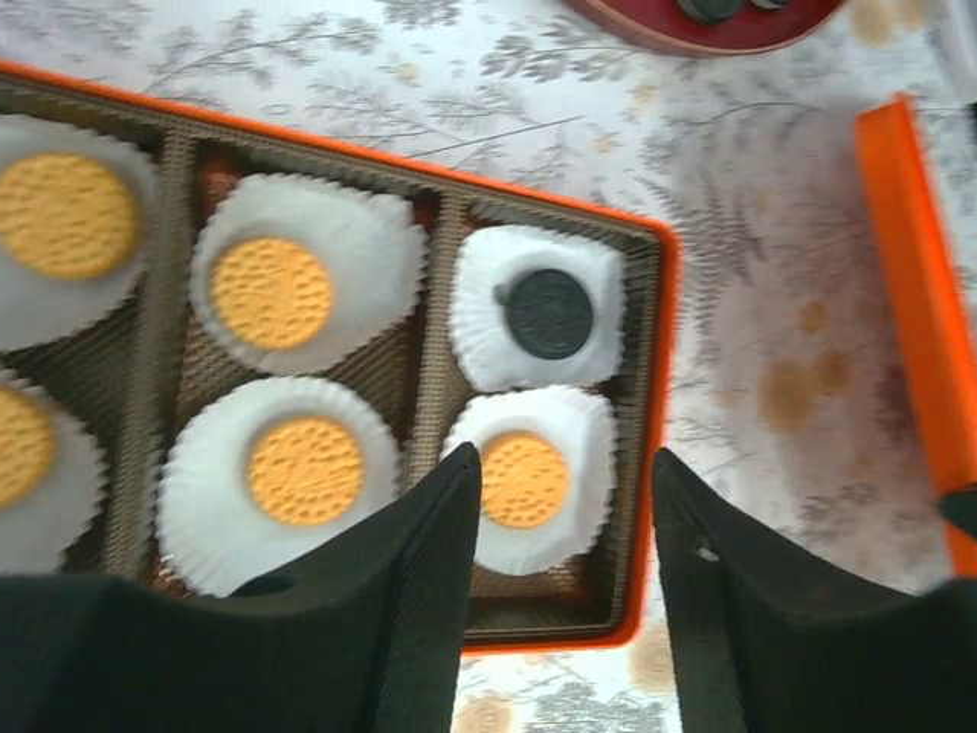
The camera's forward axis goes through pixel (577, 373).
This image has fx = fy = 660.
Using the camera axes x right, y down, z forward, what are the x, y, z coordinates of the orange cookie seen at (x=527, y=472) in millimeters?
(-25, 49, 326)
